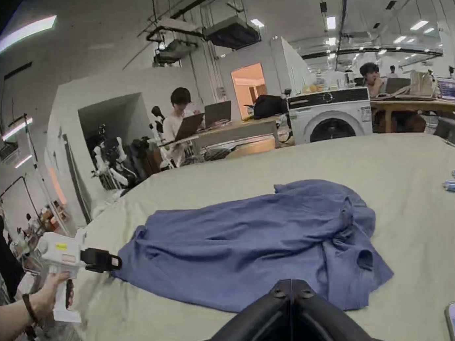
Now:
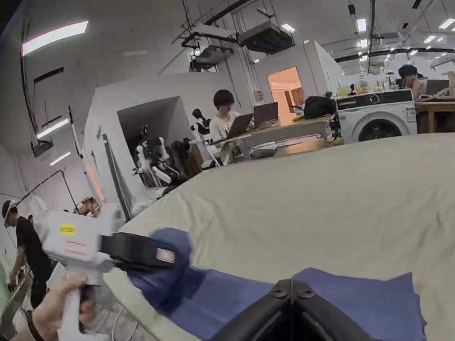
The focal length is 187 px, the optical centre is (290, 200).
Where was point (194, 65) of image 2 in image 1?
[158, 60]
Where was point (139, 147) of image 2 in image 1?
[96, 148]
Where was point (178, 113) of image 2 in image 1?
[139, 110]
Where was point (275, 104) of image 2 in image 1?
[227, 103]
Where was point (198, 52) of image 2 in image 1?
[162, 46]
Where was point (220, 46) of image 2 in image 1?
[186, 41]
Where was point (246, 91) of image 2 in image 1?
[209, 87]
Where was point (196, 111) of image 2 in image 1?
[155, 109]
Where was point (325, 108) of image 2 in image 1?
[276, 107]
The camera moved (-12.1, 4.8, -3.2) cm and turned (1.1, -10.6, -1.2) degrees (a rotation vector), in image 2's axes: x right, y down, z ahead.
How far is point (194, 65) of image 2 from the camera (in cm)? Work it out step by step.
Same point in image 1: (158, 60)
Lens distortion: too large to triangulate
Depth ≈ 437.6 cm
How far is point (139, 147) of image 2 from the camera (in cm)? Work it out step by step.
Same point in image 1: (96, 148)
Lens distortion: too large to triangulate
Depth ≈ 239.1 cm
